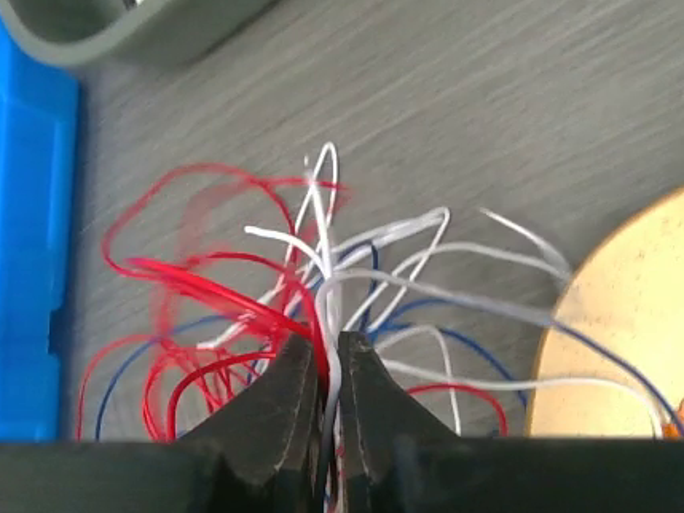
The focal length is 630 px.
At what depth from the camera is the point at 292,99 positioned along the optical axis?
0.276m

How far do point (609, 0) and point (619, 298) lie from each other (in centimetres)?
10.6

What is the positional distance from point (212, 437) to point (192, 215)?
0.229m

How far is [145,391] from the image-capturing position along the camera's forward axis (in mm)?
300

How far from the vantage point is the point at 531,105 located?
0.227m

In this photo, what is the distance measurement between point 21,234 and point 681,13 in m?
0.288

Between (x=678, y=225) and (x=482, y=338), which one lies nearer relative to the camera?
(x=678, y=225)

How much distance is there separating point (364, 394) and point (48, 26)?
0.258 m

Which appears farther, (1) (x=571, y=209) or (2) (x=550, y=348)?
(1) (x=571, y=209)

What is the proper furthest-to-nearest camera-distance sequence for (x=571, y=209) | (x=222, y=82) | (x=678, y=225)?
1. (x=222, y=82)
2. (x=571, y=209)
3. (x=678, y=225)

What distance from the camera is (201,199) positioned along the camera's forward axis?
29.7 cm

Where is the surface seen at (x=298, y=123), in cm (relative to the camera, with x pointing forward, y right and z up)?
(27.4, -1.9, 5.8)

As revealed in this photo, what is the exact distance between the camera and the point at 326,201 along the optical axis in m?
0.265

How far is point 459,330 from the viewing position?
23.5 centimetres

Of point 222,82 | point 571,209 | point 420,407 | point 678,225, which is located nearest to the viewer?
point 420,407

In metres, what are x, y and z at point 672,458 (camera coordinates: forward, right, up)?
(0.034, 0.018, -0.011)

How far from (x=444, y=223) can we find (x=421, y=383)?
6.2 cm

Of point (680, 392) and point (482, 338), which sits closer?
point (680, 392)

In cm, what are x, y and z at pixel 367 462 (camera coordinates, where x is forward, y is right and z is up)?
(7.1, 0.3, -2.4)

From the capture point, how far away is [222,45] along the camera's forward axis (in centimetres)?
29.7

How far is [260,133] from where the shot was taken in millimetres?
284

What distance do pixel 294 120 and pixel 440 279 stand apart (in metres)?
0.097

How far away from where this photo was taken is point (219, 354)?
0.932 ft
